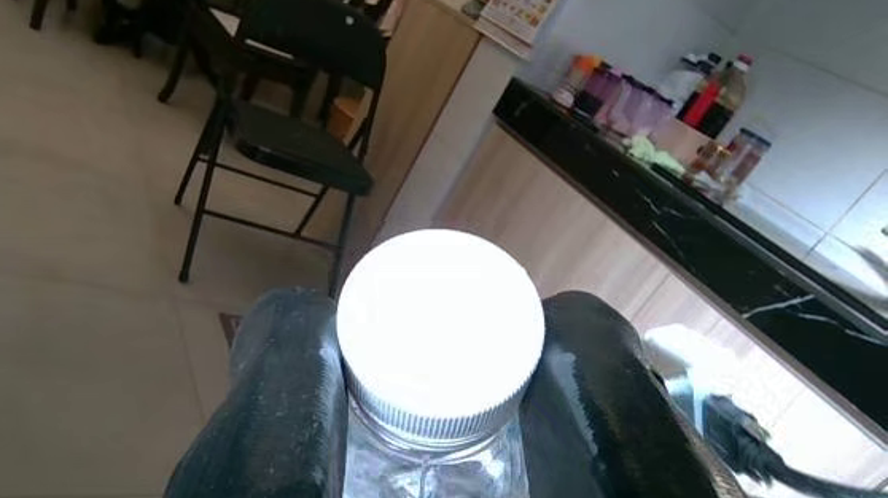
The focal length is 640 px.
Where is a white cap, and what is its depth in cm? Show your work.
Position in the image: (440, 320)
Opposite edges: (339, 338), (543, 338)
Apparent size = 543 - 339 = 204 px
Real size ≈ 2.6 cm
Distance = focal length · real size / apparent size = 640 · 2.6 / 204 = 8.2 cm
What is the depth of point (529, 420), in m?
0.086
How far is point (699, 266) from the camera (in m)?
0.959
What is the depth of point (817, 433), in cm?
83.7
